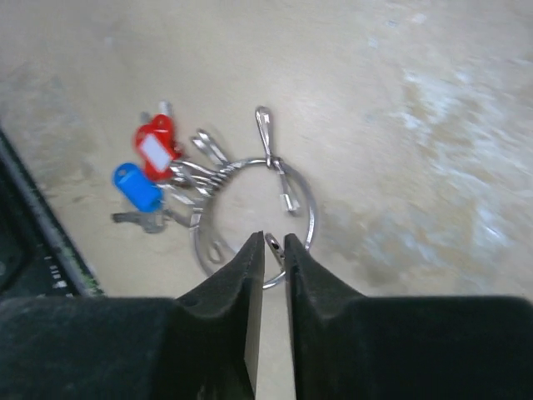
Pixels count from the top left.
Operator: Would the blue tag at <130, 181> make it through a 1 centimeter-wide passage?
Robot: No.
